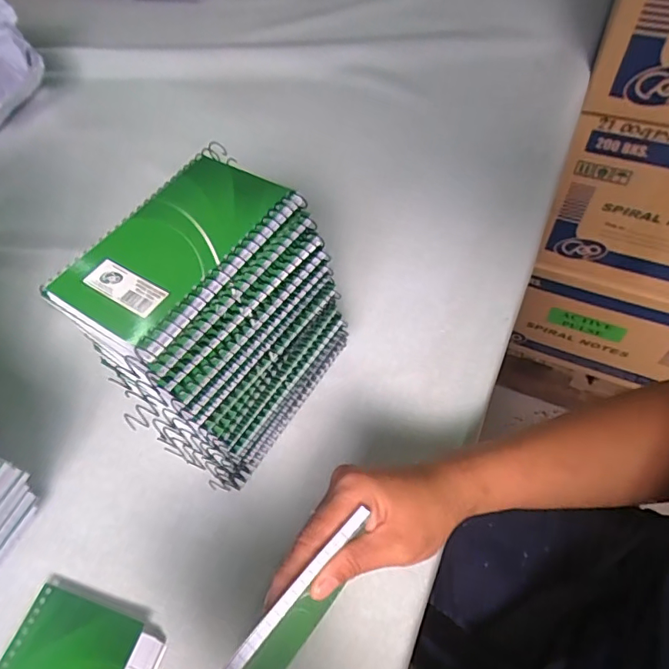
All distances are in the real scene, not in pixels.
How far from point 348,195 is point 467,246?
139 millimetres

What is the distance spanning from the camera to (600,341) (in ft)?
3.234

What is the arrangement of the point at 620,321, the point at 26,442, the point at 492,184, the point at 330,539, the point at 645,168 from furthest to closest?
1. the point at 620,321
2. the point at 645,168
3. the point at 492,184
4. the point at 26,442
5. the point at 330,539

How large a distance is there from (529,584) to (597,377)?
0.764m

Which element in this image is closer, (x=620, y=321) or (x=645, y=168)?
(x=645, y=168)

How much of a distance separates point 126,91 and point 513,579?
0.747 m

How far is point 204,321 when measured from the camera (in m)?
0.271

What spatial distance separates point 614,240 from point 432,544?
27.31 inches

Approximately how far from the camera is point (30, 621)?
336 millimetres

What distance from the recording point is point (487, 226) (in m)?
0.504

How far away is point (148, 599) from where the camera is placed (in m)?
0.338

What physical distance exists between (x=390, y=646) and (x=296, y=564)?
3.84 inches

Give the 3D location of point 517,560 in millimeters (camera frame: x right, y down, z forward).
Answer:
(160, 198, 445)

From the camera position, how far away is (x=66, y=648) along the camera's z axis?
1.064ft

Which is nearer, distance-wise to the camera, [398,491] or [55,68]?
[398,491]

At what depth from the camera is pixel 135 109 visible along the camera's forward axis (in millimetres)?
680

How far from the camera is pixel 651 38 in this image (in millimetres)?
565

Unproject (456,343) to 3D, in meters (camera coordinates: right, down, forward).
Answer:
(0.103, 0.007, 0.428)

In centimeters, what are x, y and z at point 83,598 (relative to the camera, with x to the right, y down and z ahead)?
(-16.8, 17.7, 34.1)

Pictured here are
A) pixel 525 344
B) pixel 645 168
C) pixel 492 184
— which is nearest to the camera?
pixel 492 184

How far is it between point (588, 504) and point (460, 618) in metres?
0.199

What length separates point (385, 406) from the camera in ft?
1.329

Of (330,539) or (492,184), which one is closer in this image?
(330,539)
